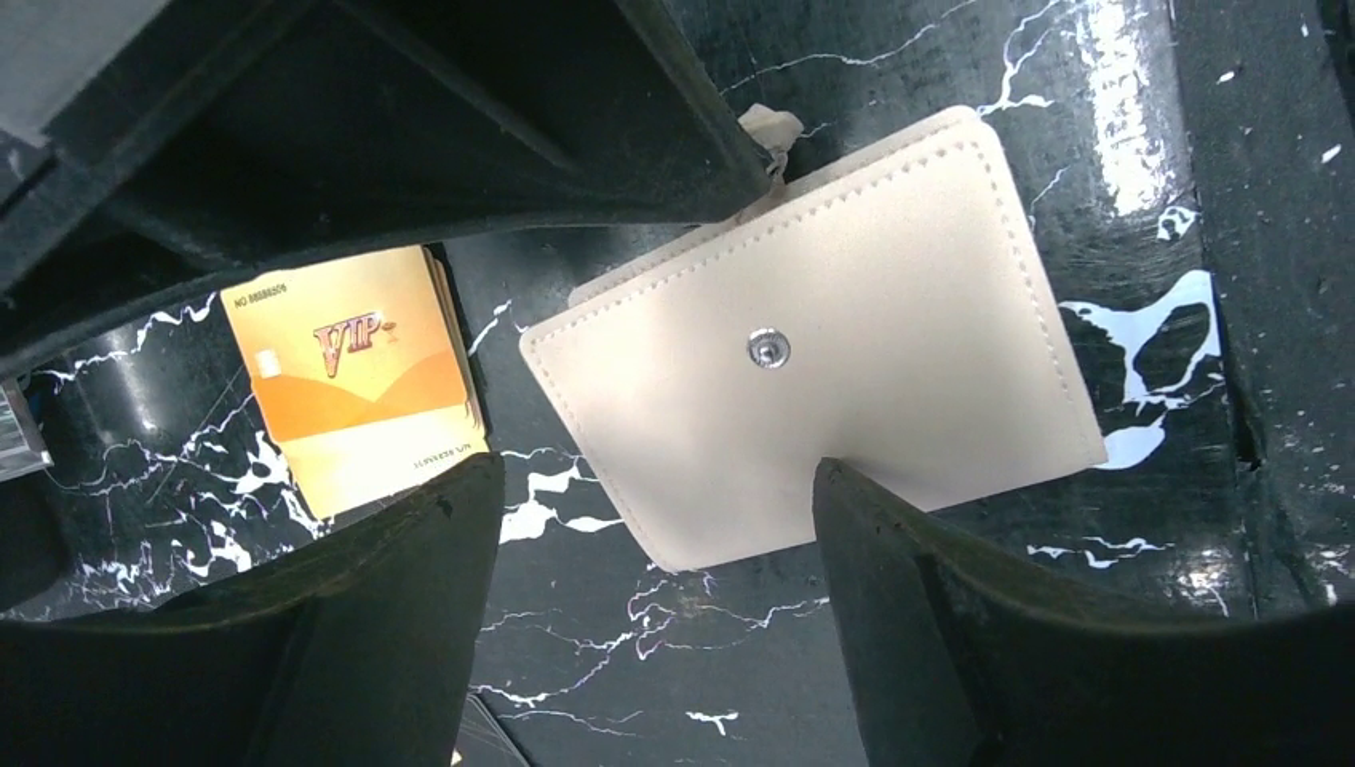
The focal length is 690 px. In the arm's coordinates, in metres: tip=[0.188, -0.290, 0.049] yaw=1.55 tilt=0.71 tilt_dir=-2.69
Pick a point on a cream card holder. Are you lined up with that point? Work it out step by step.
Cream card holder: pixel (834, 328)
Spot straight below the gripper: (663, 462)
Error right in the image ~ 0.036 m
Error up in the image ~ 0.034 m
Image right, in the arm's axes = (cos(yaw), sin(yaw)) = (cos(1.55), sin(1.55)) = (0.021, 1.000)
Image up, in the arm's axes = (-sin(yaw), cos(yaw)) = (-1.000, 0.021)
Move = error right * image right + error up * image up = 0.036 * (0.021, 1.000) + 0.034 * (-1.000, 0.021) = (-0.033, 0.037) m
Target = tip + move = (0.188, -0.290) + (-0.033, 0.037) = (0.155, -0.253) m
Distance to move = sqrt((-0.033)**2 + 0.037**2) = 0.050 m
Lined up (within 0.02 m)? 0.050 >= 0.02, so no
